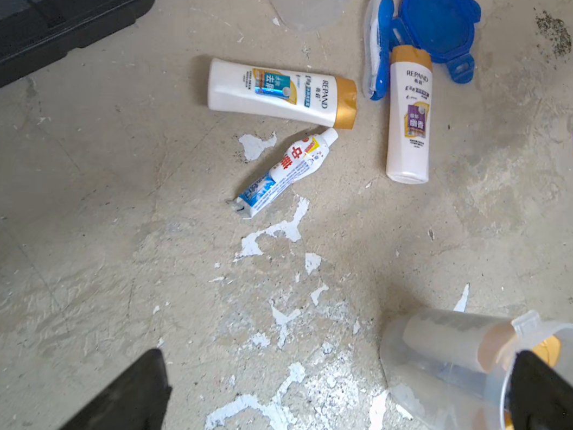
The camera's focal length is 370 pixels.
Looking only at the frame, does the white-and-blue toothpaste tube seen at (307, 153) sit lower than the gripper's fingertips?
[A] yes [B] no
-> B
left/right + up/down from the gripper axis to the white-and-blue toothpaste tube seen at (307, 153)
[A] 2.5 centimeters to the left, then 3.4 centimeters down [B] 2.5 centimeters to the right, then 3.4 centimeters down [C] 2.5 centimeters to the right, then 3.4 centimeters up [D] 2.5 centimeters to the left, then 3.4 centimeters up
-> A
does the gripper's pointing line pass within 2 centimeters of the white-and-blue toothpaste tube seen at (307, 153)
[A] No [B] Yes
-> A
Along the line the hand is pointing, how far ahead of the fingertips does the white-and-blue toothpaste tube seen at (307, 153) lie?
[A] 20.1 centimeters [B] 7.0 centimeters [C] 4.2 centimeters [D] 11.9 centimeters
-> A
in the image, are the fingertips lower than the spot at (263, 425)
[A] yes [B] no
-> B
